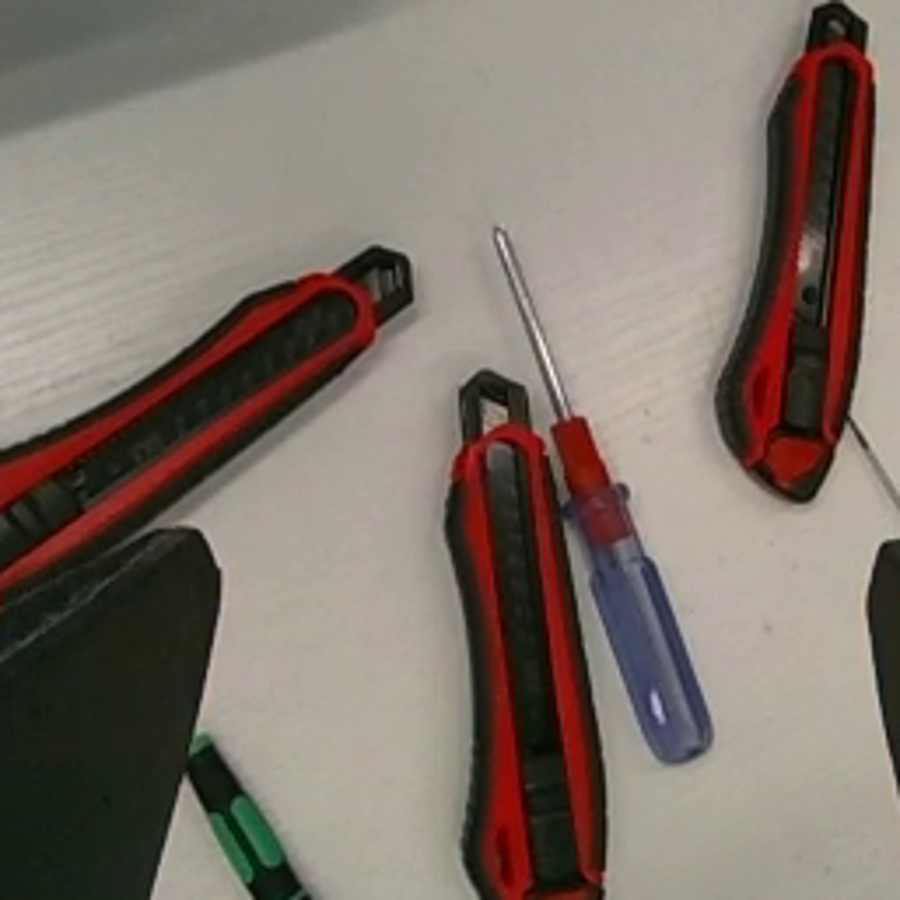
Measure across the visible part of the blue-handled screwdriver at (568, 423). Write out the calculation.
Real size ≈ 16.4 cm
Edges: (498, 228), (689, 758)
Size in pixels = √((689 - 498)² + (758 - 228)²) = 563 px
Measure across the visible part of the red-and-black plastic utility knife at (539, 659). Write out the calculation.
Real size ≈ 3.1 cm
Edges: (470, 663), (582, 657)
Size in pixels = √((582 - 470)² + (663 - 657)²) = 112 px
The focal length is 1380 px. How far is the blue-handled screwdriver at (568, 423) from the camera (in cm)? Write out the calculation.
Depth = focal length × real size / size in pixels = 1380 × 16.4 / 563 = 40.2 cm
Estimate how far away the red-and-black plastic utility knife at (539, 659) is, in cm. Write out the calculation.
Depth = focal length × real size / size in pixels = 1380 × 3.1 / 112 = 38.2 cm
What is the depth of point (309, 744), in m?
0.375
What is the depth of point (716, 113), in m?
0.434
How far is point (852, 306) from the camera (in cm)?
41.8
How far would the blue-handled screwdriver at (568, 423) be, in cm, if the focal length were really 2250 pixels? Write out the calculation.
Depth = focal length × real size / size in pixels = 2250 × 16.4 / 563 = 65.5 cm
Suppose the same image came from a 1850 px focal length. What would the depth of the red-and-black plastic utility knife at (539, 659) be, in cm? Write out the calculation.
Depth = focal length × real size / size in pixels = 1850 × 3.1 / 112 = 51.2 cm
